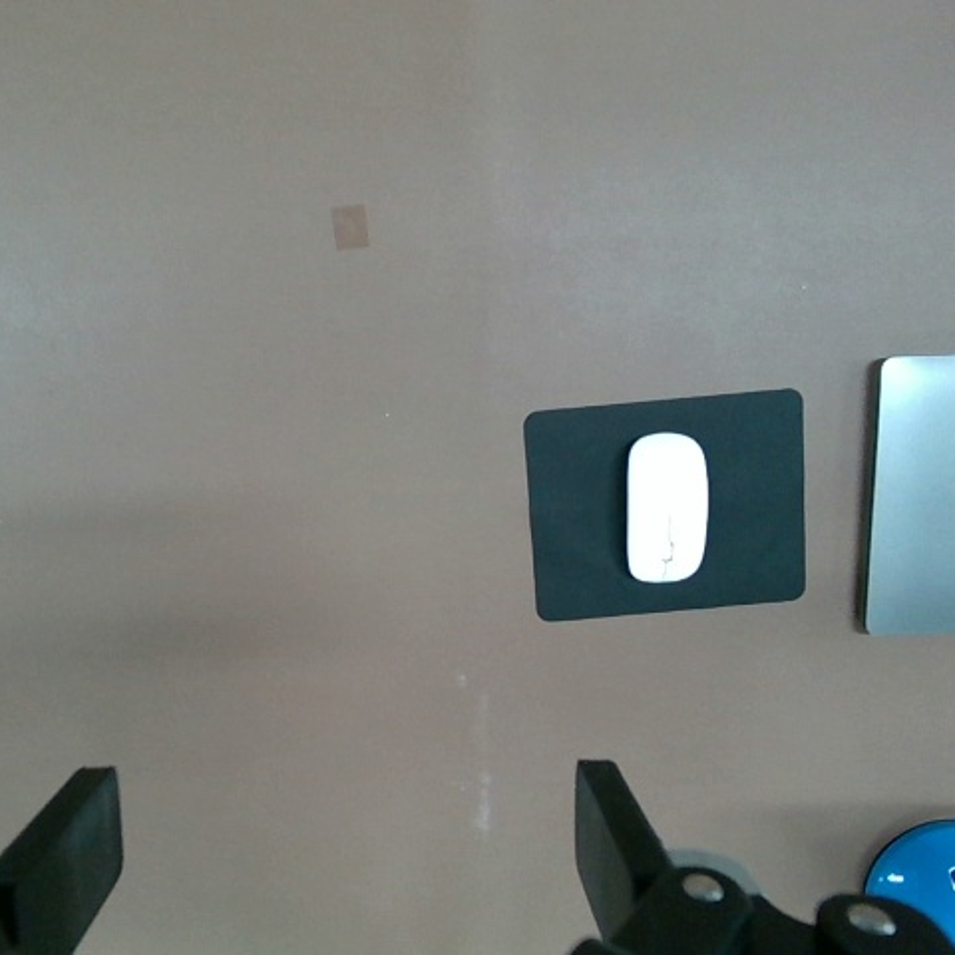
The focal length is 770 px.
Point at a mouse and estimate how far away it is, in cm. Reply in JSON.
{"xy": [665, 458], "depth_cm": 55.9}
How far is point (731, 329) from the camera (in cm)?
55.8
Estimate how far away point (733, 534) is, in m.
0.582
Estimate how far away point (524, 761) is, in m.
0.611
